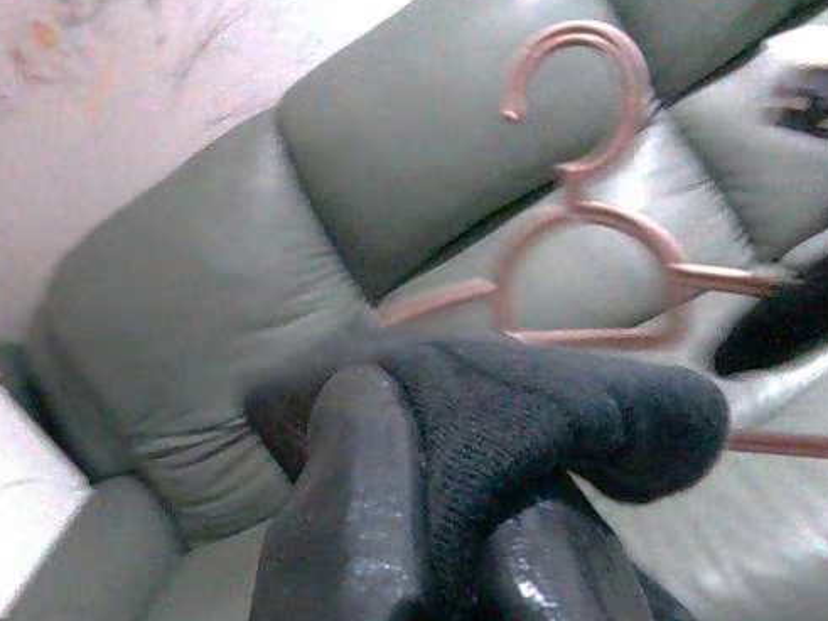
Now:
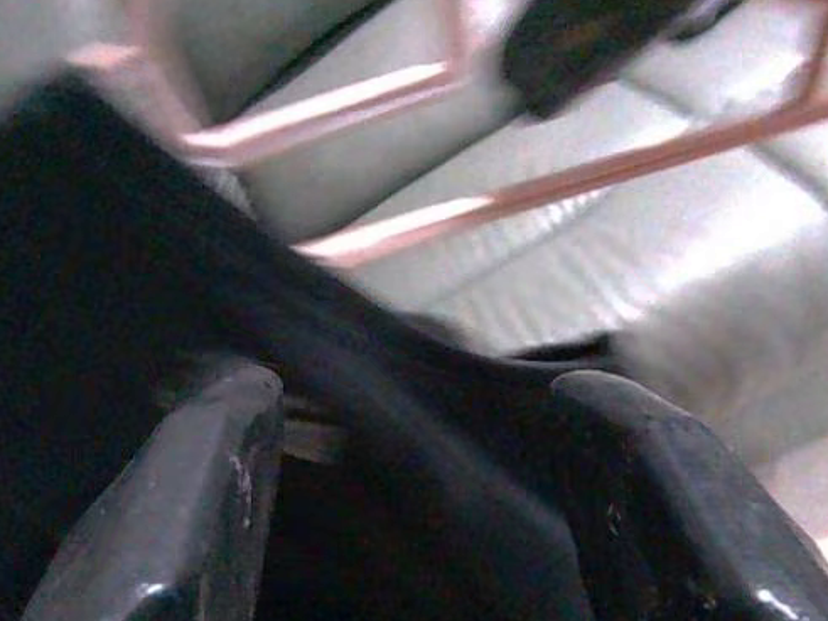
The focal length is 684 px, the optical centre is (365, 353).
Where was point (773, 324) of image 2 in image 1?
out of view
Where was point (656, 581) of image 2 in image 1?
on the gripper
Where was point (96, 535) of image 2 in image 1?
on the gripper
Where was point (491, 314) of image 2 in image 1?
[647, 539]
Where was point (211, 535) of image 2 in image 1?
on the gripper
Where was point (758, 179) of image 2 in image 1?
out of view
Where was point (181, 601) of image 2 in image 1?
on the gripper
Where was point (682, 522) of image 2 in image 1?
on the gripper
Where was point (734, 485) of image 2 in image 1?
on the gripper
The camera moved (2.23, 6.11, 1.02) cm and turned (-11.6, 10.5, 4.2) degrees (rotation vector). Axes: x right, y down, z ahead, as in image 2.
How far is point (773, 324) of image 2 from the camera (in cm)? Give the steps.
In image 1: out of view, so can't triangulate
Depth ~ 58.6 cm
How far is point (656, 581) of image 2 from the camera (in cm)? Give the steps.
In image 1: it moves with the camera, so can't triangulate
Depth ~ 6.4 cm
